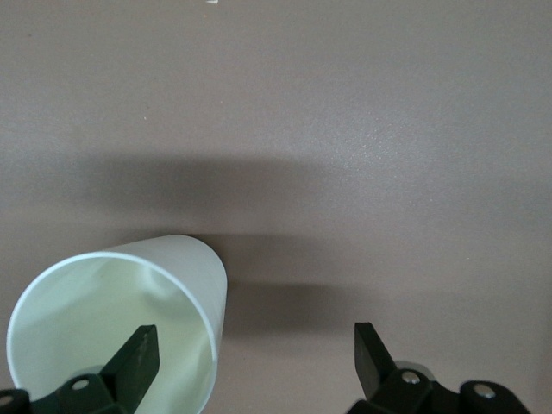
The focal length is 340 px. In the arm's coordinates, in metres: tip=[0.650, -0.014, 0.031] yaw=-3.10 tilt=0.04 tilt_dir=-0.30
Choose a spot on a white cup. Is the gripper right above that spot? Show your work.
White cup: at (79, 310)
Going straight down, the gripper lands at: (261, 304)
Gap right in the image ≈ -0.078 m
Gap up in the image ≈ 0.015 m
Image right, in the arm's axes = (cos(yaw), sin(yaw)) = (cos(-3.10), sin(-3.10)) = (-0.999, -0.042)
Image up, in the arm's axes = (-sin(yaw), cos(yaw)) = (0.042, -0.999)
Move = gap right · image right + gap up · image up = -0.078 · (-0.999, -0.042) + 0.015 · (0.042, -0.999) = (0.079, -0.012) m
Target = tip + move = (0.650, -0.014) + (0.079, -0.012) = (0.729, -0.026) m
Length of the move = √(0.079² + (-0.012)²) = 0.080 m
Lined up (within 0.02 m)? 0.080 ≥ 0.02, so no
